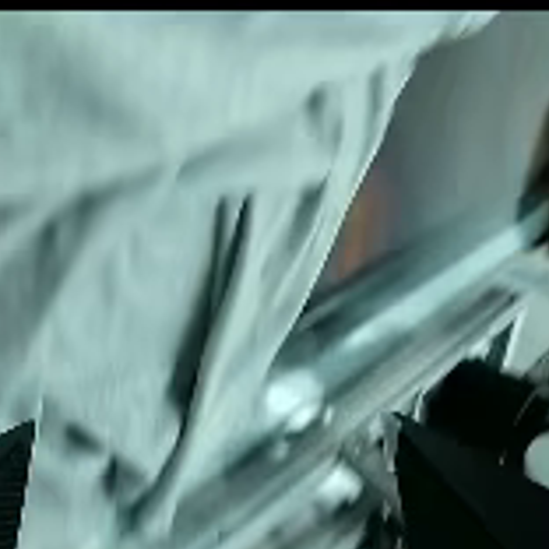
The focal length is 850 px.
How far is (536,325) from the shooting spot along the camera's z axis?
40.60 inches

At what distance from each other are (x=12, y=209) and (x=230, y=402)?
0.729 feet

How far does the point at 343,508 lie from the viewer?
700mm

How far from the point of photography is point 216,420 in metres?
0.492

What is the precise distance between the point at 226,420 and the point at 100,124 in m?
0.228

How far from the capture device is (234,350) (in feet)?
1.592

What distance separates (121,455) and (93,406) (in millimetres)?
43

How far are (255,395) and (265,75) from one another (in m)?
0.195

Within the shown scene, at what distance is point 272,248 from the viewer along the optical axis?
0.502m

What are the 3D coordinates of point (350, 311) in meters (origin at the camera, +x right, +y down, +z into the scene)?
(0.054, 0.027, 0.611)

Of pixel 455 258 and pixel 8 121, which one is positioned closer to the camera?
pixel 8 121

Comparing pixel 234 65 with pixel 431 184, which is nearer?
pixel 234 65

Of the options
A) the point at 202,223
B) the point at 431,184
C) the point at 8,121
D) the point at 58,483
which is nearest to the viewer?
the point at 58,483

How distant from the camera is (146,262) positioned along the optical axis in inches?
15.98

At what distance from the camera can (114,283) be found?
1.284 ft

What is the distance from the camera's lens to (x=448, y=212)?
0.709 m

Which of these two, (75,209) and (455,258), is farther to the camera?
(455,258)

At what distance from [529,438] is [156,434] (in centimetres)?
37.0

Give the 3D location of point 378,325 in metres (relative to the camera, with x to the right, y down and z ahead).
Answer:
(0.077, 0.038, 0.637)

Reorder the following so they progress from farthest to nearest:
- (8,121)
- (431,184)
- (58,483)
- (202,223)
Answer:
(431,184) → (202,223) → (8,121) → (58,483)

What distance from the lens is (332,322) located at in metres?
0.593

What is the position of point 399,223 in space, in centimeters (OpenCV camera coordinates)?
(9.2, -3.8, 63.9)

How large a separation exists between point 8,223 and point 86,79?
2.44 inches
